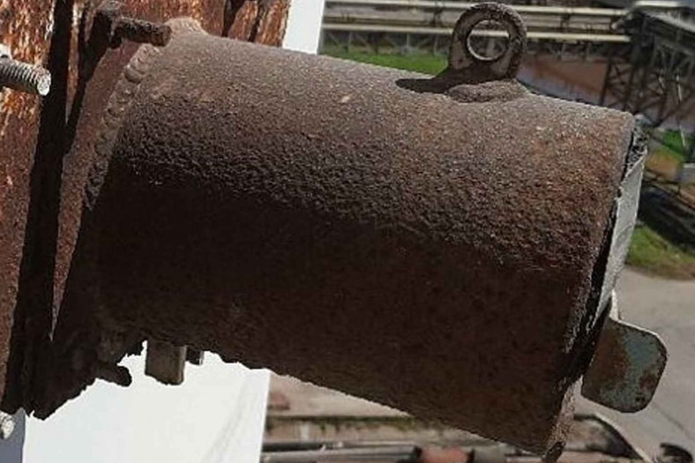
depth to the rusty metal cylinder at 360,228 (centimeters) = 117.4
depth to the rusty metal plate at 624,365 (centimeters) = 117.1
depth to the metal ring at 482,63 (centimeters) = 125.7
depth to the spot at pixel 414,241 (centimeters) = 116.2
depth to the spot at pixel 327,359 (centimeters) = 122.1
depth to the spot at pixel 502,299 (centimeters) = 114.4
